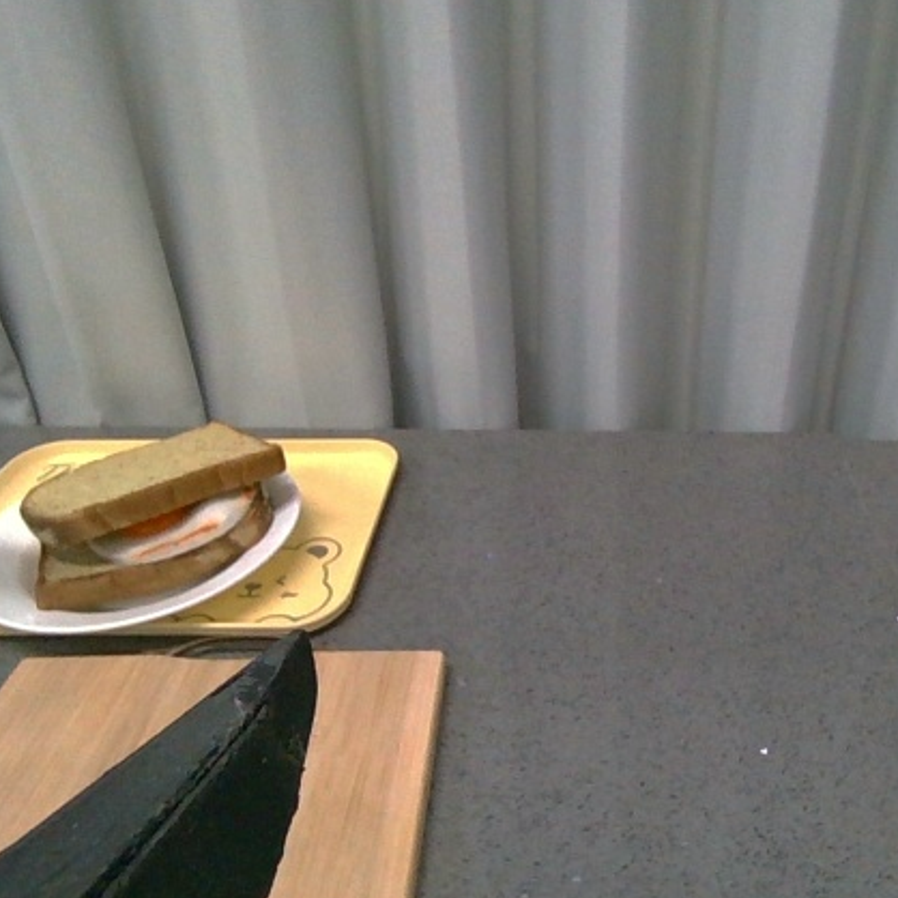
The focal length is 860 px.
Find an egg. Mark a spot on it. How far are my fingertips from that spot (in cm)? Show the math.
Where the fingertips would meet: pixel (646, 653), depth ≈ 10.0 cm
Egg: pixel (179, 531), depth ≈ 51.8 cm
Forward = object depth - fingertip depth = 51.8 - 10.0 = 41.8 cm
Right of the fingertips ≈ -25.1 cm
Down from the fingertips ≈ 2.0 cm
Total distance = sqrt(forward^2 + right^2 + down^2) = sqrt(41.8^2 + (-25.1)^2 + 2.0^2) = 48.8 cm
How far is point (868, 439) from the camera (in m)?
0.733
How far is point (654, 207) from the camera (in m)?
0.681
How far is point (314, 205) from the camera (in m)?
0.655
